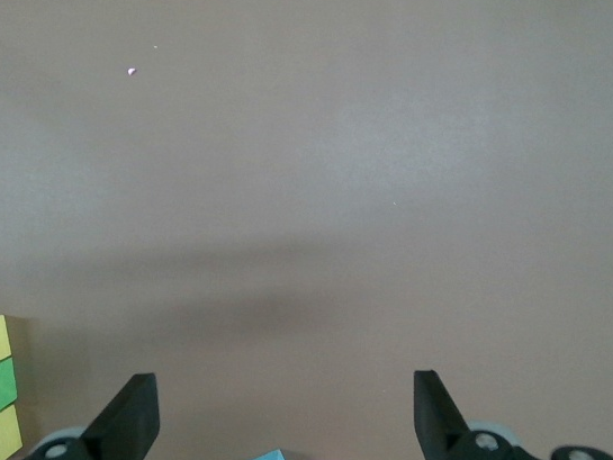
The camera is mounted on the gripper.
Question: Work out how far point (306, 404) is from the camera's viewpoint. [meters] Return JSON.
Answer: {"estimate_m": 0.608}

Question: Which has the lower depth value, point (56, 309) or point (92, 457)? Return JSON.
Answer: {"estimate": "point (92, 457)"}

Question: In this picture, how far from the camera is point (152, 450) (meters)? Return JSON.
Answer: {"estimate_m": 0.628}

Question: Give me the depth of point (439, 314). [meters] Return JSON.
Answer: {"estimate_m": 0.584}

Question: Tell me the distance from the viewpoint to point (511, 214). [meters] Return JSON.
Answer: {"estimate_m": 0.565}

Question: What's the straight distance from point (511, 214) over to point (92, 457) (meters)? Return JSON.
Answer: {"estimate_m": 0.563}

